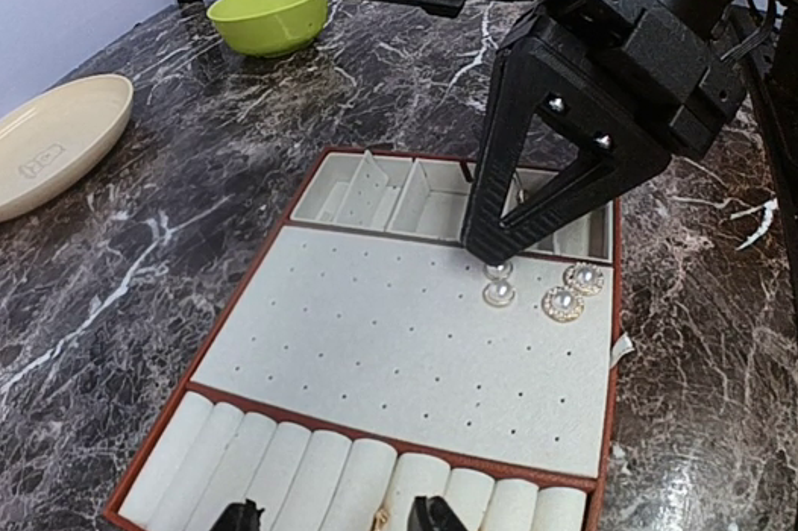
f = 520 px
Identify which of the plate at 41,146 and the perforated board at 358,331 is farther from the gripper's fingertips.
The plate
In the camera view, which horizontal direction from the gripper is the lime green bowl at 270,17 in?
Left
Looking at the perforated board at 358,331, would the lime green bowl at 270,17 have to come closer to the camera or go farther from it to end up there?
Closer
Gripper should close in on the lime green bowl at 270,17. Down or up in the image?
Up
